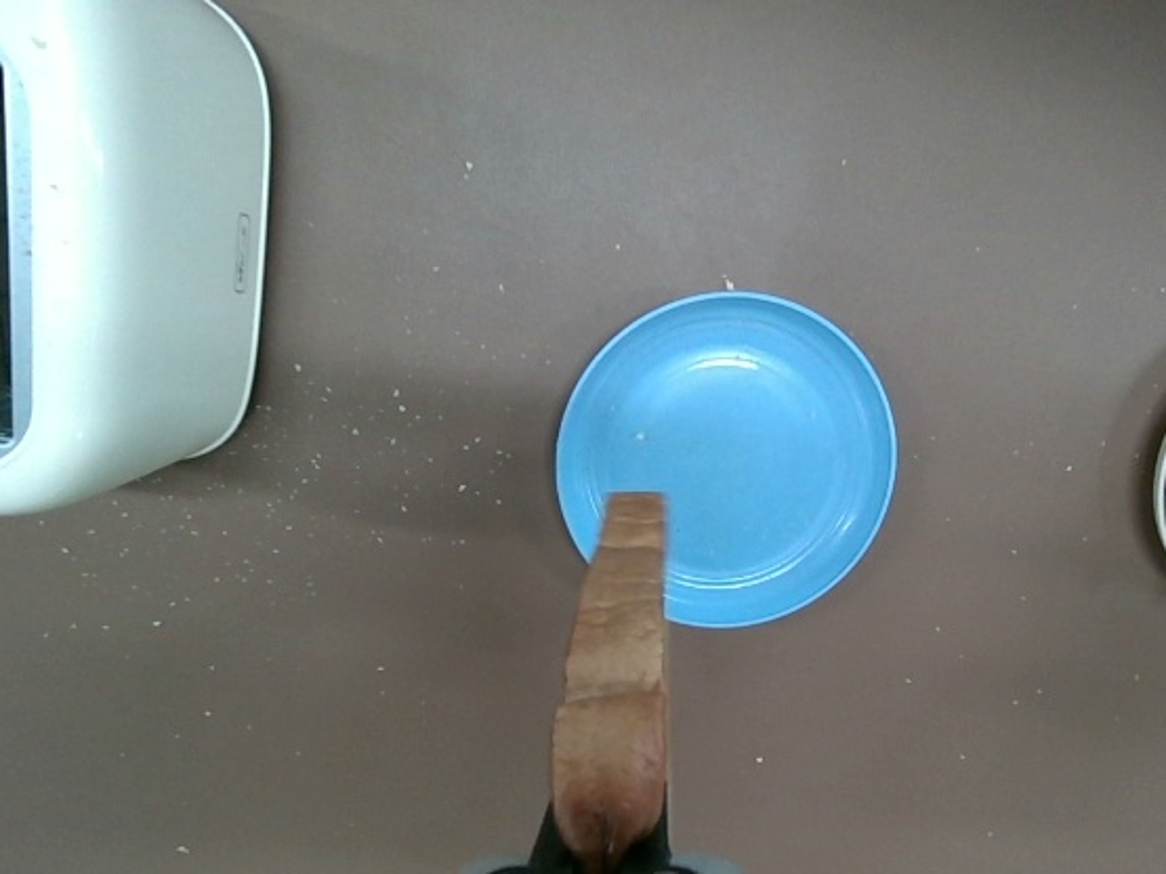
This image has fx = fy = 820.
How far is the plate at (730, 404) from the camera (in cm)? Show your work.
Real size: about 19.9 cm
Edge pixels: (595, 357), (862, 551)
Apparent size = sqrt((862 - 595)^2 + (551 - 357)^2) = 330 px
Depth = focal length * real size / apparent size = 820 * 19.9 / 330 = 49.4 cm
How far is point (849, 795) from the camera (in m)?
0.57
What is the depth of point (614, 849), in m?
0.13
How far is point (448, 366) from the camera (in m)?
0.46
